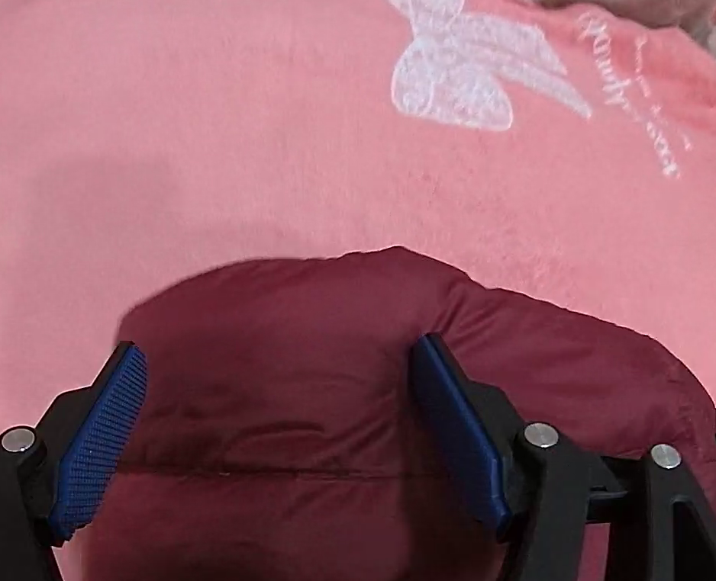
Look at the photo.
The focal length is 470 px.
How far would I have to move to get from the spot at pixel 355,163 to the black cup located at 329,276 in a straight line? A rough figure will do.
no black cup visible
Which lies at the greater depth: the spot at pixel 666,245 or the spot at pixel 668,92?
the spot at pixel 668,92
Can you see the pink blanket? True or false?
true
